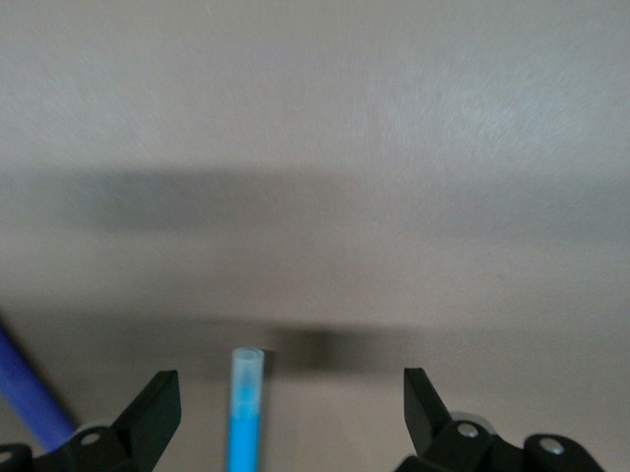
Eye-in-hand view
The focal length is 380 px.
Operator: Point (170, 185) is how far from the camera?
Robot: The depth is 7.2 inches.
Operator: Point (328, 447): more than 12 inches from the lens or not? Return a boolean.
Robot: false
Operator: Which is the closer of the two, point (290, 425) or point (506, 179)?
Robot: It's point (506, 179).
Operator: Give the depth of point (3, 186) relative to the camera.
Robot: Maybe 7.2 inches.
